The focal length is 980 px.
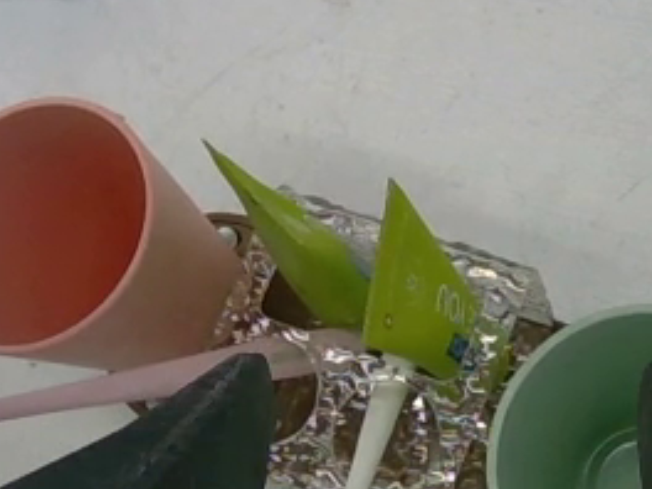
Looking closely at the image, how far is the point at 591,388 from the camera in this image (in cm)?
31.0

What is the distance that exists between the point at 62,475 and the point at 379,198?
0.369m

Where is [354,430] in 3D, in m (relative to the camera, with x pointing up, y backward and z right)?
(-0.062, -0.324, 0.010)

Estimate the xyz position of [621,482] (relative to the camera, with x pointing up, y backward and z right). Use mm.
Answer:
(-94, -368, 116)

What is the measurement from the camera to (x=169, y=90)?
518 mm

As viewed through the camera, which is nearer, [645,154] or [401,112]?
[645,154]

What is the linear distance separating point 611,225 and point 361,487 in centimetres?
18.3

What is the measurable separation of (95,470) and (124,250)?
0.337 metres

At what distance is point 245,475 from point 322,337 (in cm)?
19.9

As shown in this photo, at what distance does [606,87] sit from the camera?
445 millimetres

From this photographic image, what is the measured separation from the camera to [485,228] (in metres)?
0.443

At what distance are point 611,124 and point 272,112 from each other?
16.7 centimetres

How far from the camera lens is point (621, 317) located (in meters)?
0.261

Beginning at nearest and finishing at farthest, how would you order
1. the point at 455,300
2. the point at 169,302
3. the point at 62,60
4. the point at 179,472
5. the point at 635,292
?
the point at 179,472 < the point at 455,300 < the point at 169,302 < the point at 635,292 < the point at 62,60

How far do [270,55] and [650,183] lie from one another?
20.3cm

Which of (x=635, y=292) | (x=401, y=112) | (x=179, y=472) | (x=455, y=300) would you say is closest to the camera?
(x=179, y=472)

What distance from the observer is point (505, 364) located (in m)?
0.324

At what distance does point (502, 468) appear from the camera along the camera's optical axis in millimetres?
263

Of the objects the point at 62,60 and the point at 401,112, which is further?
the point at 62,60

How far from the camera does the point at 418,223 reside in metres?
0.284

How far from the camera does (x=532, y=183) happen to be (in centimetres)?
44.2

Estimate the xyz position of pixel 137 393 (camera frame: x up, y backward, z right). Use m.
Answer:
(-0.047, -0.314, -0.058)
